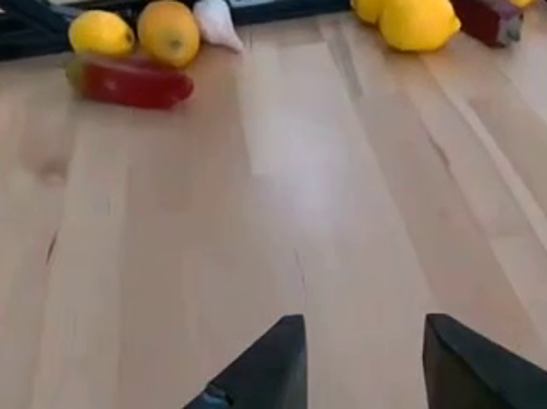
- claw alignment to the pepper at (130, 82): 162 millimetres left, 23 millimetres up
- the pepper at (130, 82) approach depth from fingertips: 402 millimetres
